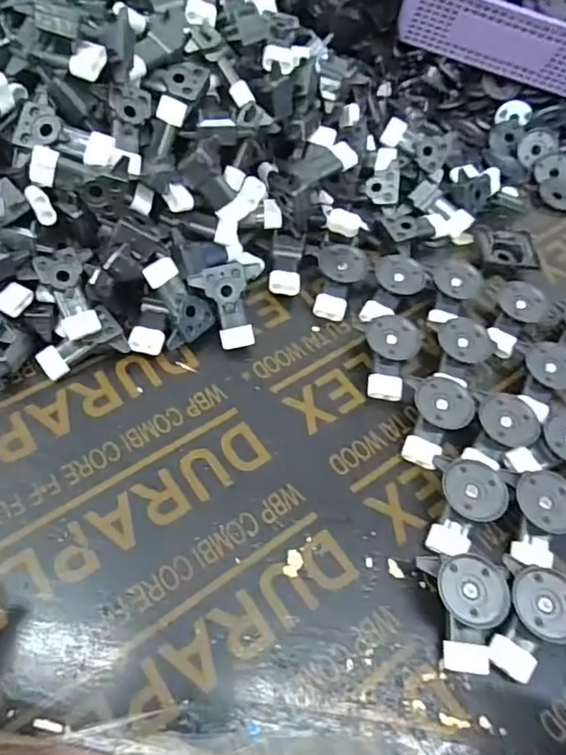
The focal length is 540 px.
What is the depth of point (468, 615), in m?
0.327
